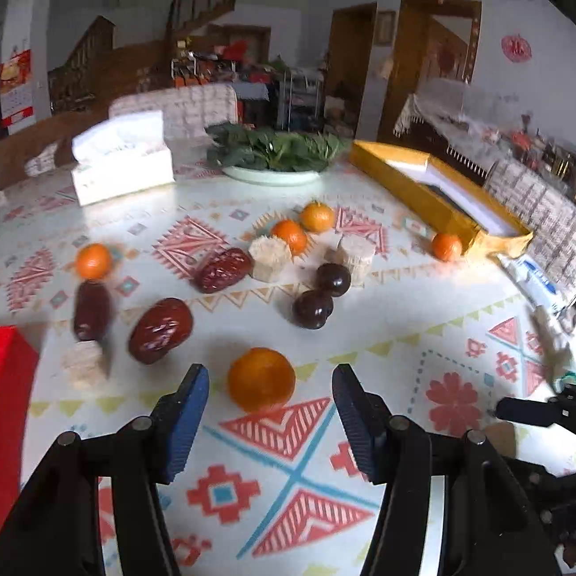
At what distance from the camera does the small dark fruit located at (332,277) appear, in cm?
Around 19.3 cm
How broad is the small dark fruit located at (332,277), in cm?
Around 2.6 cm
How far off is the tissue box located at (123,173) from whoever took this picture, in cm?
Around 28.2 cm
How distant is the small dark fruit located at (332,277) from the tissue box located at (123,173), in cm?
Around 28.7 cm
